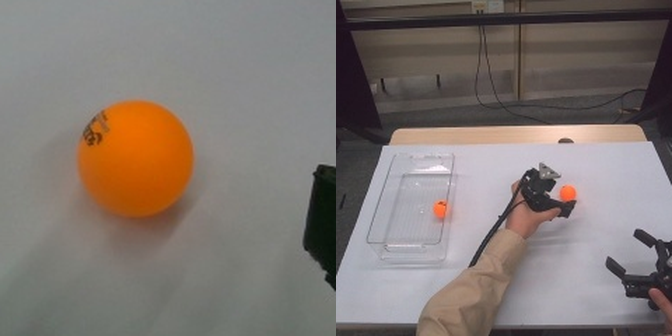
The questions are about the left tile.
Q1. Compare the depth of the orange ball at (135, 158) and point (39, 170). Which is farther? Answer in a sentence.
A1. Comparing how far the orange ball at (135, 158) and point (39, 170) are from the camera, the farther is point (39, 170).

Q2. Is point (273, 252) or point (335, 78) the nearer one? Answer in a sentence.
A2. Checking point (273, 252) against point (335, 78), the one with less depth is point (273, 252).

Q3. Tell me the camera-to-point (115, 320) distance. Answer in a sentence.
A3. Point (115, 320) appears at a camera distance of 122 millimeters.

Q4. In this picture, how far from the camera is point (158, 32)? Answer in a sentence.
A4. In this image, the depth of point (158, 32) is roughly 213 millimeters.

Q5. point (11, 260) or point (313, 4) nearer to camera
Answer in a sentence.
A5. In the depth comparison of point (11, 260) and point (313, 4), the closer one is point (11, 260).

